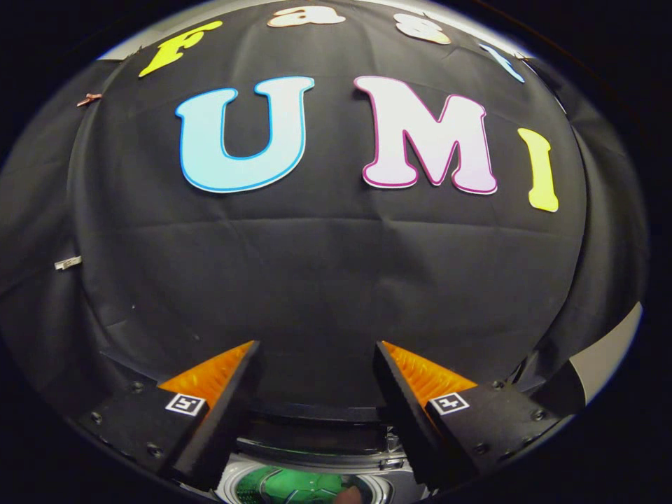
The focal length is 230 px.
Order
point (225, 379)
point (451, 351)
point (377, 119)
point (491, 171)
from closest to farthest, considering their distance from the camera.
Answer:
point (225, 379) → point (377, 119) → point (491, 171) → point (451, 351)

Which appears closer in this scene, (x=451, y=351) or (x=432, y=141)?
(x=432, y=141)

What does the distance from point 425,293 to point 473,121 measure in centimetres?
51.5

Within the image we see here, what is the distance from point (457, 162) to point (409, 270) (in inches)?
12.16

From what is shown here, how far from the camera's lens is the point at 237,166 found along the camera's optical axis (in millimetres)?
408

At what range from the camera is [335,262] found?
47.4cm

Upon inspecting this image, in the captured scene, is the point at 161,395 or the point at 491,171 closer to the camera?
the point at 161,395

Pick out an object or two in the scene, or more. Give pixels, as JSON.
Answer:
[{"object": "washing machine", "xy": [304, 482]}]

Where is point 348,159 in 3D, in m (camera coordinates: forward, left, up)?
(0.421, -0.028, 0.209)

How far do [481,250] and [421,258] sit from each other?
175 mm

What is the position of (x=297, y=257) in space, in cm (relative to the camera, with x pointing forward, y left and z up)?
(46.6, 8.0, -1.4)

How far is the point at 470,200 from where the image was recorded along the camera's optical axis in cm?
45.5

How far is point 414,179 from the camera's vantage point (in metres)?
0.437

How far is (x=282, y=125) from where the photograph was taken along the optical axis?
15.46 inches

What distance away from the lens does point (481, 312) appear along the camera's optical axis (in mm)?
536

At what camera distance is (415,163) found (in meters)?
0.429

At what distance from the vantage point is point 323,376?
0.563m

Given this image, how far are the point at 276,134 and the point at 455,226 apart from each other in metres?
0.445
